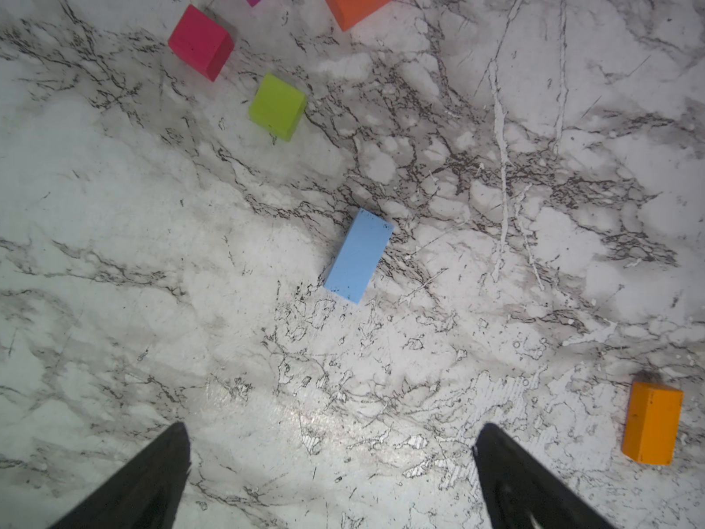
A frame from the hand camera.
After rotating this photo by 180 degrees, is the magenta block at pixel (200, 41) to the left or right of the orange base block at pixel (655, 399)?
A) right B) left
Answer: A
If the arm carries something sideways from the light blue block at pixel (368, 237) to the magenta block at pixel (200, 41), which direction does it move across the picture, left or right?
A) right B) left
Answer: B
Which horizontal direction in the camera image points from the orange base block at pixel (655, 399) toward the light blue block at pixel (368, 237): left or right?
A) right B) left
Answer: B
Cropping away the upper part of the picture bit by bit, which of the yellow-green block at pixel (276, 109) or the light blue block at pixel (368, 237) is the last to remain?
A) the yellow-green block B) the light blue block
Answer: B
